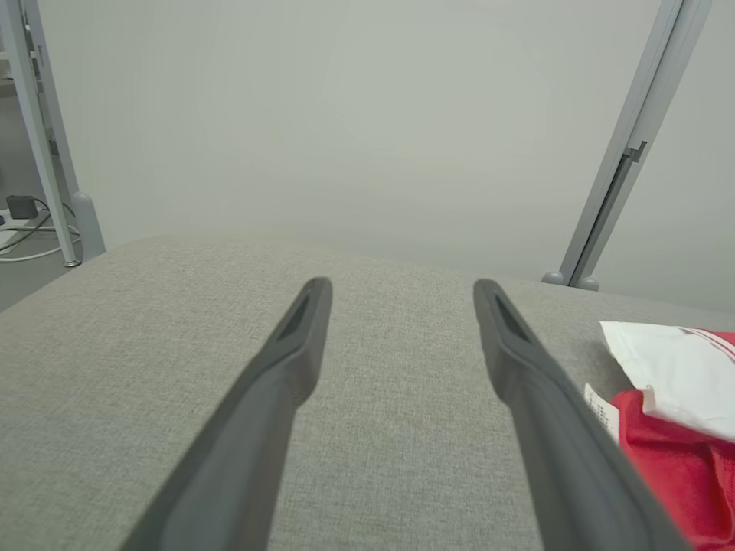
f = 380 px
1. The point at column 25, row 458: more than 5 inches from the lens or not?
yep
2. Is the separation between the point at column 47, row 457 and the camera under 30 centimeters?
yep
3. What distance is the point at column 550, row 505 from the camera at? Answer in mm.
~58 millimeters
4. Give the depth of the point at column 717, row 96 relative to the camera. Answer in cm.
~49.5 centimeters
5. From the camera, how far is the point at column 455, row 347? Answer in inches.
~11.5 inches
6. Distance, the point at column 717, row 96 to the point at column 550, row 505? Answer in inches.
~29.2 inches
